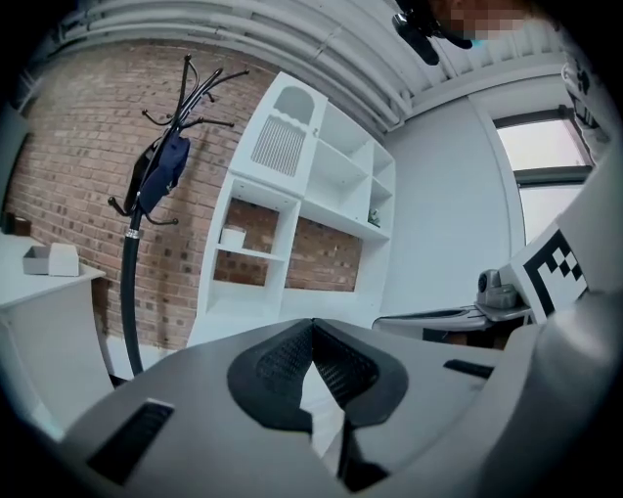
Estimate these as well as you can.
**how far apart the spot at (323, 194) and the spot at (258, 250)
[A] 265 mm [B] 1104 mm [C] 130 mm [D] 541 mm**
[D] 541 mm

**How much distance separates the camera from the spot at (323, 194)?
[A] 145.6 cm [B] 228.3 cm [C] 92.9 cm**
[C] 92.9 cm

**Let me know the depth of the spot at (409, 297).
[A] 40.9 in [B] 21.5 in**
[A] 40.9 in

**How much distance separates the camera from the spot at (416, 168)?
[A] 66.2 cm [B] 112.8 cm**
[B] 112.8 cm

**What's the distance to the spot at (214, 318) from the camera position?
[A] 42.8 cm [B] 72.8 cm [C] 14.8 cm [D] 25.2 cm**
[A] 42.8 cm

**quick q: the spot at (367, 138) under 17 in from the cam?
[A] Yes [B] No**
[B] No

